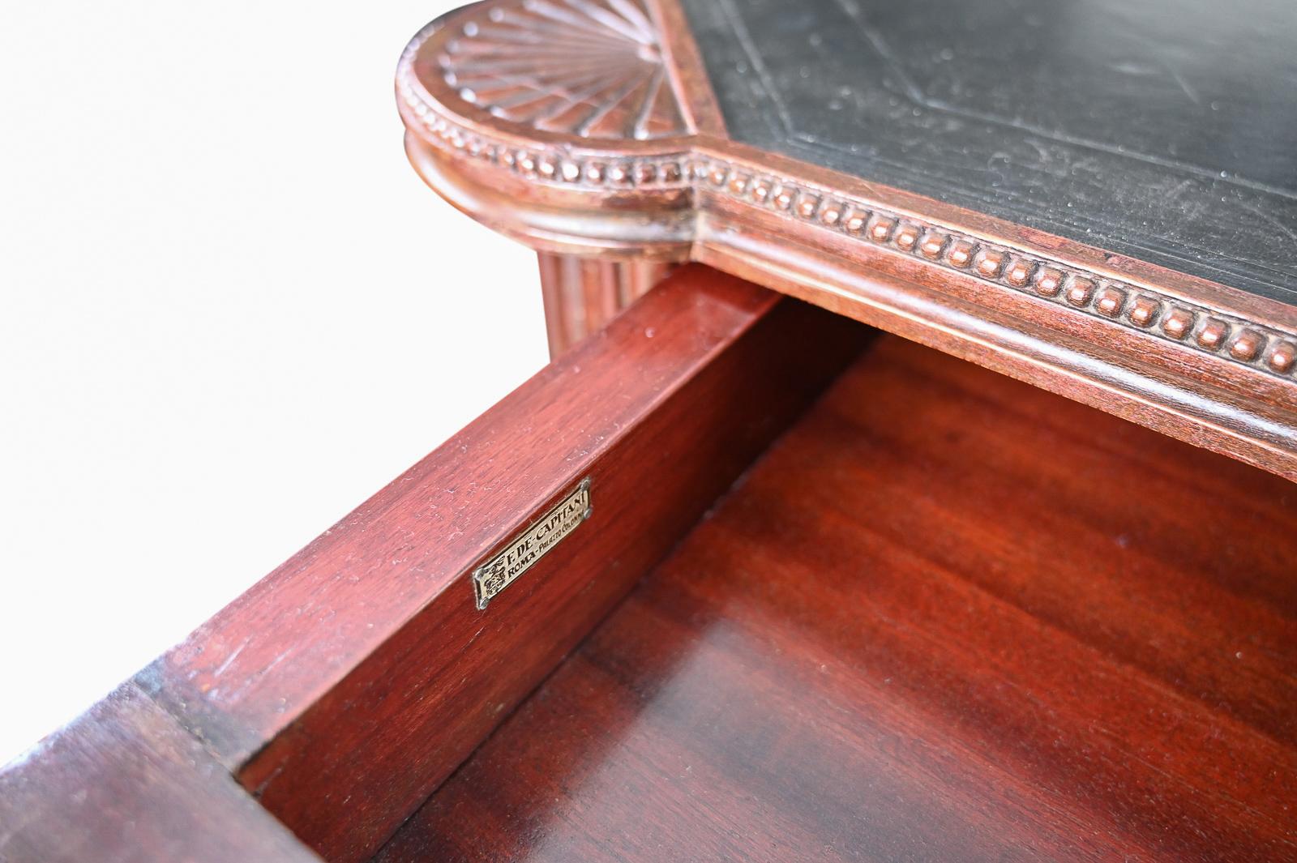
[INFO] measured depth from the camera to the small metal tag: 34.5 centimeters.
